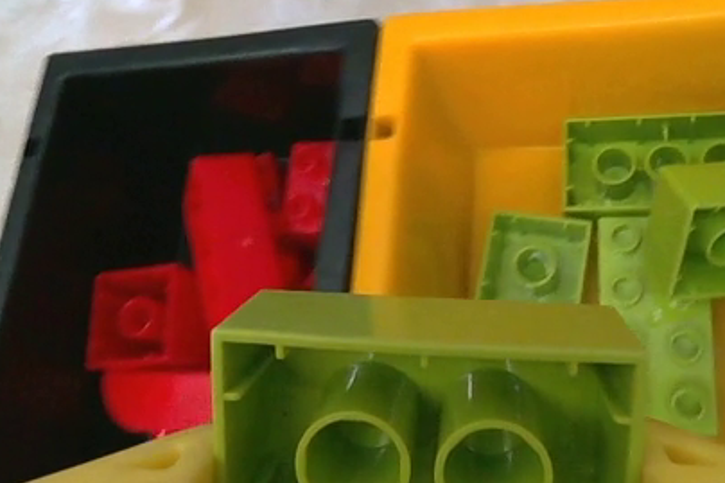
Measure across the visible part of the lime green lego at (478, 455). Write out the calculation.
True size ~ 4.7 cm
Opposite edges: (218, 443), (639, 463)
Size in the image = sqrt((639 - 218)**2 + (463 - 443)**2) = 421 px
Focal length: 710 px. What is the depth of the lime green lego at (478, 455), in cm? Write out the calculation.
Distance = focal length * true size / size in the image = 710 * 4.7 / 421 = 7.9 cm
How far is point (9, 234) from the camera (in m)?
0.217
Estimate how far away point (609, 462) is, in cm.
8.4
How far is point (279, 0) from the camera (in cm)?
31.7
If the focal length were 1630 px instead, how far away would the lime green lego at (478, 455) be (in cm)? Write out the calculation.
Distance = focal length * true size / size in the image = 1630 * 4.7 / 421 = 18.2 cm
